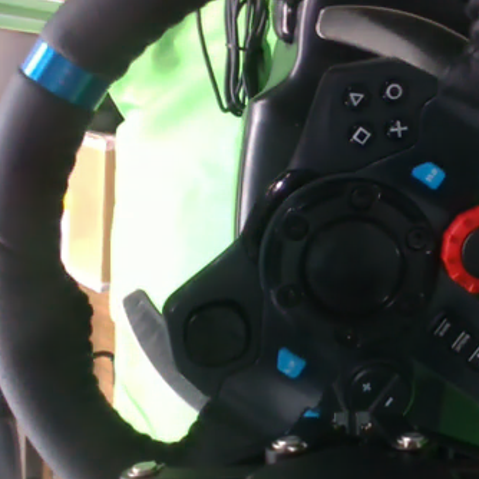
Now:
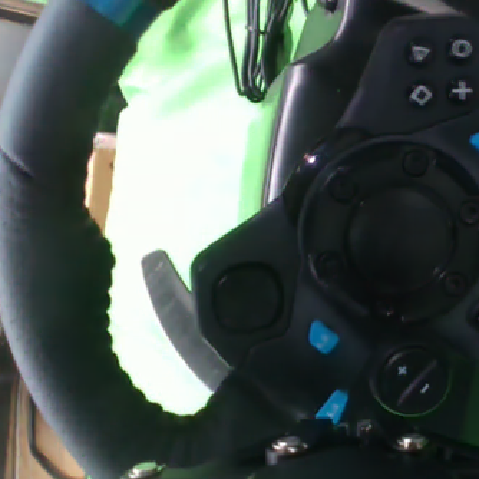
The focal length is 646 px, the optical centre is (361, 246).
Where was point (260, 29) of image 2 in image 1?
[239, 45]
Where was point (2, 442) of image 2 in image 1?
hidden
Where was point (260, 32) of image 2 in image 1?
[239, 48]
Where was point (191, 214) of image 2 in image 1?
[188, 223]
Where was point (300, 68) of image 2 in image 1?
[261, 103]
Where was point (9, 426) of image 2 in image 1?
hidden
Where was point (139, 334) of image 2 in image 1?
hidden
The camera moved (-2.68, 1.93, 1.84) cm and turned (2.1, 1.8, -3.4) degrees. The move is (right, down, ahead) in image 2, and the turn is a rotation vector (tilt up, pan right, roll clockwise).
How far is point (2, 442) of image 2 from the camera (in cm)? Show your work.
In image 1: hidden, so can't triangulate
Depth ≈ 263.1 cm
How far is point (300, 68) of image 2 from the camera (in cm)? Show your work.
In image 1: (261, 103)
Lens distortion: small
With the camera's turn undone = (261, 103) rotated by (-2.1, -1.8, 3.4) degrees = (249, 121)
Parallax in y = 121 − 68 = 53 px
Pixels from centre = 121 − 246 = -125 px
Depth = (focal length × move down − pixels from centre × move ahead) / parallax = (646 × 1.93 − (-125) × 1.84) / 53 = (1246.78 − (-230)) / 53 = 1476.78 / 53 = 27.9 cm
